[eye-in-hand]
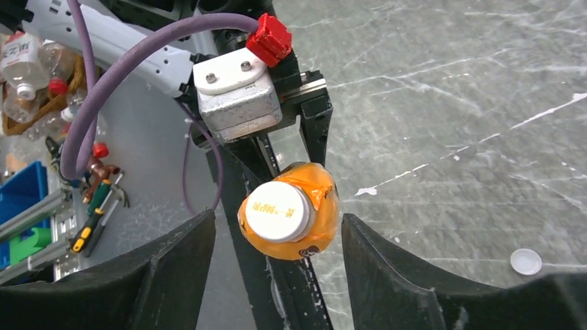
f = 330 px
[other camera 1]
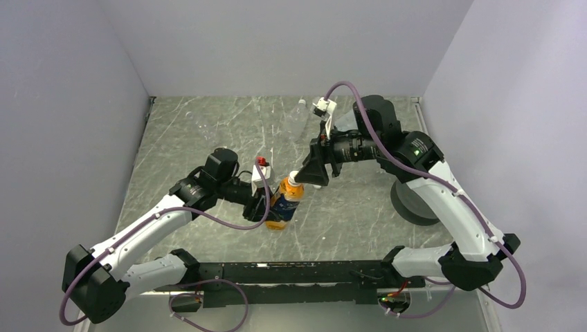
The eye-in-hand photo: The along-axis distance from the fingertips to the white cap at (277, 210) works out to 1 cm.
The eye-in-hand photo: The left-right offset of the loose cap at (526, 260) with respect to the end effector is 29 cm to the right.
